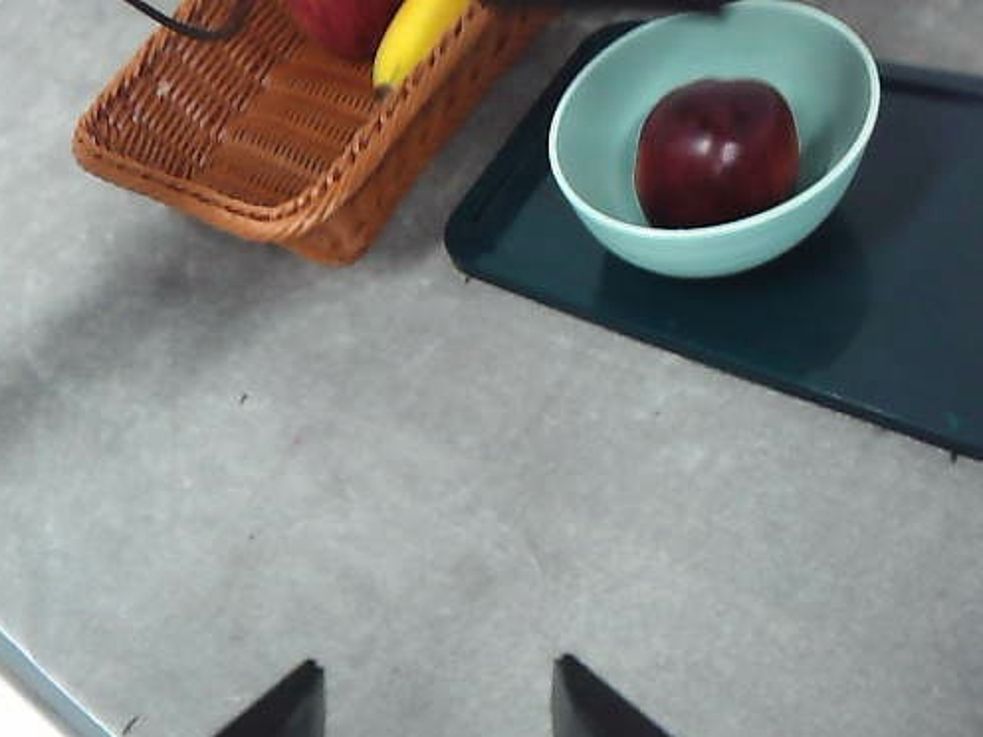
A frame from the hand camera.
the plum camera depth: 32.9 centimetres.
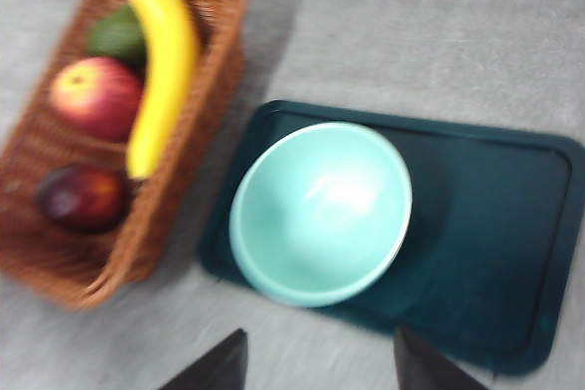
the bowl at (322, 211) camera depth: 34.3 centimetres.
